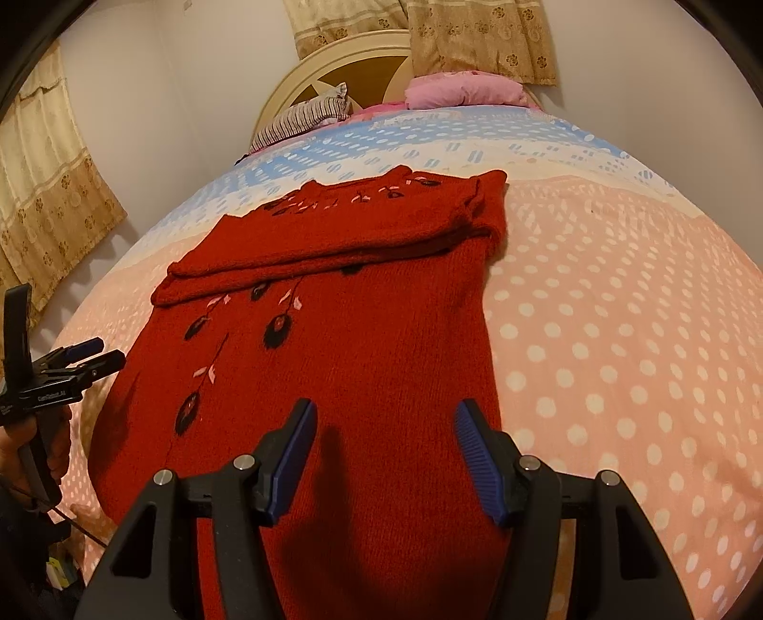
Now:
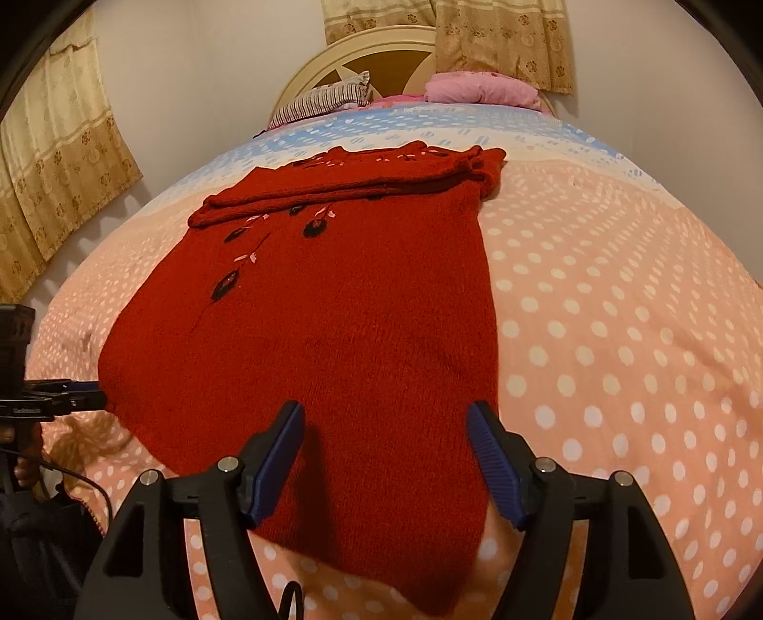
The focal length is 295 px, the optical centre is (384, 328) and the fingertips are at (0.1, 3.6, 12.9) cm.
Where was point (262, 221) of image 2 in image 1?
[222, 308]
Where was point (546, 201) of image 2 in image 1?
[568, 253]
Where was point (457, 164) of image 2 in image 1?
[453, 218]
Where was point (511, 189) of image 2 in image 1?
[521, 234]
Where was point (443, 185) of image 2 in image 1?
[437, 246]
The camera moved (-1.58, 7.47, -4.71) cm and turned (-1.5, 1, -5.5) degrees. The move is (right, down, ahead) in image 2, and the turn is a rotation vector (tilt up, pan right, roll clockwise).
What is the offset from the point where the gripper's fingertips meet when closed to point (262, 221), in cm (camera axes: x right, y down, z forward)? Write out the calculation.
Same point in image 1: (222, 308)
Lens distortion: too large to triangulate
Depth ≈ 27.5 cm
Right of the camera ≈ -12.8 cm
Down from the camera ≈ -11.3 cm
From the fingertips = (right, down, depth) - fingertips = (-12.8, -11.3, 27.5) - (0.1, 3.6, 12.9) = (-12.9, -14.9, 14.6) cm
If I closed now, would that point be between the fingertips? no
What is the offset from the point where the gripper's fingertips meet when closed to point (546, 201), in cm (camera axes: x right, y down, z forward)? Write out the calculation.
Same point in image 1: (568, 253)
Lens distortion: too large to triangulate
Depth ≈ 23.7 cm
Right of the camera ≈ 15.8 cm
Down from the camera ≈ -12.5 cm
From the fingertips = (right, down, depth) - fingertips = (15.8, -12.5, 23.7) - (0.1, 3.6, 12.9) = (15.7, -16.1, 10.8) cm
If I closed now, would that point be between the fingertips? no
